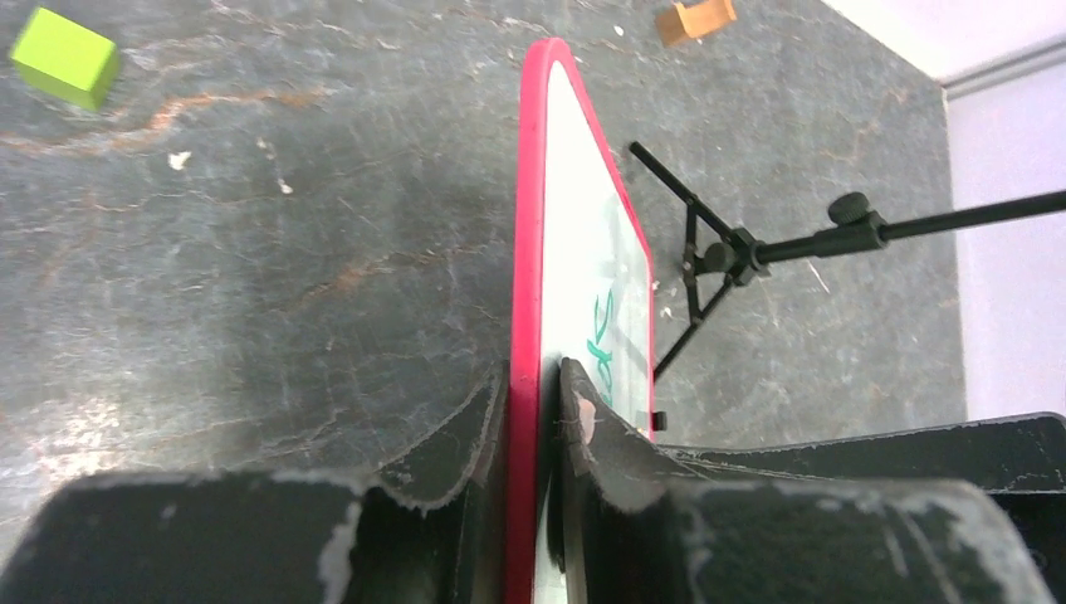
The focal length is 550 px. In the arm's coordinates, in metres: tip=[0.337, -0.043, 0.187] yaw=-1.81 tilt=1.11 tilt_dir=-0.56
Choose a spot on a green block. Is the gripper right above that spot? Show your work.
Green block: at (64, 57)
Going straight down, the gripper lands at: (366, 377)
Gap right in the image ≈ -0.133 m
Gap up in the image ≈ 0.128 m
Image right, in the arm's axes = (cos(yaw), sin(yaw)) = (cos(-1.81), sin(-1.81)) = (-0.237, -0.972)
Image up, in the arm's axes = (-sin(yaw), cos(yaw)) = (0.972, -0.237)
Move = gap right · image right + gap up · image up = -0.133 · (-0.237, -0.972) + 0.128 · (0.972, -0.237) = (0.156, 0.099) m
New position = tip + move = (0.337, -0.043) + (0.156, 0.099) = (0.493, 0.056) m
Length of the move = √(0.156² + 0.099²) = 0.185 m
Lined up (within 0.02 m)? 0.185 ≥ 0.02, so no
